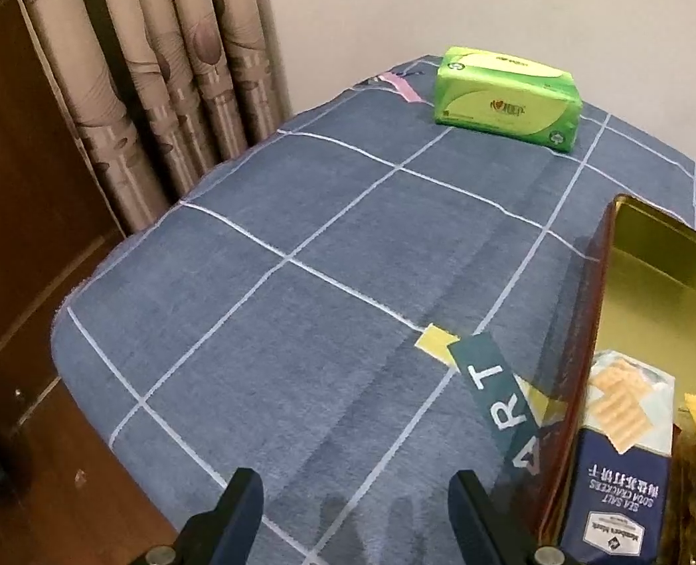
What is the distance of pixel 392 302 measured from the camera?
0.764 feet

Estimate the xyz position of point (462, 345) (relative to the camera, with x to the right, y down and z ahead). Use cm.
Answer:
(6.1, 3.2, 21.0)

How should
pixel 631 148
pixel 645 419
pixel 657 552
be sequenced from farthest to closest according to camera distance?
1. pixel 631 148
2. pixel 645 419
3. pixel 657 552

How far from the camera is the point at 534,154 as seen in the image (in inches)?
13.26

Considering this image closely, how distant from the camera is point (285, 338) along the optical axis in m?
0.222

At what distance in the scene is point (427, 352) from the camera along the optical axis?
209mm

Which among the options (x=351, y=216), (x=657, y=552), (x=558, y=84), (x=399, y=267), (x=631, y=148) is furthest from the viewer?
(x=631, y=148)

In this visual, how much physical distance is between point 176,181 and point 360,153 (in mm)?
519

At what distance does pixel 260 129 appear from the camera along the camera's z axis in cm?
81.0

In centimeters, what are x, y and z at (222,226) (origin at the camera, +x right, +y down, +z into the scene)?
(-9.2, -4.4, 29.0)

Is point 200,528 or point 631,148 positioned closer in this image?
point 200,528

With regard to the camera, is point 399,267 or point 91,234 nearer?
point 399,267

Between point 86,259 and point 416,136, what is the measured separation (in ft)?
2.598

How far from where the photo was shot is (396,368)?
0.671 feet

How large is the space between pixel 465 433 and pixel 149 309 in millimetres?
206

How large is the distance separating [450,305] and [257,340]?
0.366 ft

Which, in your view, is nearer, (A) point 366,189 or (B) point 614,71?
(A) point 366,189

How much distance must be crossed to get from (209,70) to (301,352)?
66.1 centimetres

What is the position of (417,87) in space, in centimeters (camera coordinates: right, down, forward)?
(7.7, -22.9, 43.0)

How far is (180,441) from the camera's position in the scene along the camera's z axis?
7.30 inches

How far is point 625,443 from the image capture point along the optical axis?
14.0 cm

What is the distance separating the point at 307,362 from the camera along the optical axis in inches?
8.30

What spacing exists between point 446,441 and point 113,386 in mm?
191
